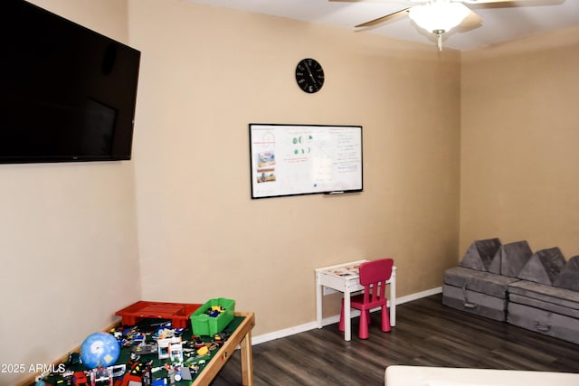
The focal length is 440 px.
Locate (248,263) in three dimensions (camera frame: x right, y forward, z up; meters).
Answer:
(-0.35, 3.67, -0.59)

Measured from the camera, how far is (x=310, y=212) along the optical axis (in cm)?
401

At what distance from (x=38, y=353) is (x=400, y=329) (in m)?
2.95

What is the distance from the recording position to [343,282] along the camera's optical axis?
3756mm

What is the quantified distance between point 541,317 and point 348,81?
2737mm

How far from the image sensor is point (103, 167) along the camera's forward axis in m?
2.72

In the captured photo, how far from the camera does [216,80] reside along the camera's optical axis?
3439 mm

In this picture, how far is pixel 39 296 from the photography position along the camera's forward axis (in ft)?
6.96

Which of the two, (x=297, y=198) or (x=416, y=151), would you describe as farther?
(x=416, y=151)

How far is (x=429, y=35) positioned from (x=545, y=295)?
8.89 feet

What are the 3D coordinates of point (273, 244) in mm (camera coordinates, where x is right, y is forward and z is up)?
(-138, 3807, -450)

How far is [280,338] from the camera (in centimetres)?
384

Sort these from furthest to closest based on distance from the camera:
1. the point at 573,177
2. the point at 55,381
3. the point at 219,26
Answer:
1. the point at 573,177
2. the point at 219,26
3. the point at 55,381

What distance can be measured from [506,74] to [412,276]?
240cm

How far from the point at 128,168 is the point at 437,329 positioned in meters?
3.00

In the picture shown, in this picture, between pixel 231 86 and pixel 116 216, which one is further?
pixel 231 86

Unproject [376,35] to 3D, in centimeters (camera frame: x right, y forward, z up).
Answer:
(87, 436, 157)

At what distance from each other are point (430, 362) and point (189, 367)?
6.50ft

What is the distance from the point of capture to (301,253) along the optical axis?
3.97 metres

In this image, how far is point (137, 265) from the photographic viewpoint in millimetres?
3143

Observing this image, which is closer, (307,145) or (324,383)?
(324,383)

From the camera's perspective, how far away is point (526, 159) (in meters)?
4.57

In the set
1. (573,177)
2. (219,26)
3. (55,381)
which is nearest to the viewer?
(55,381)
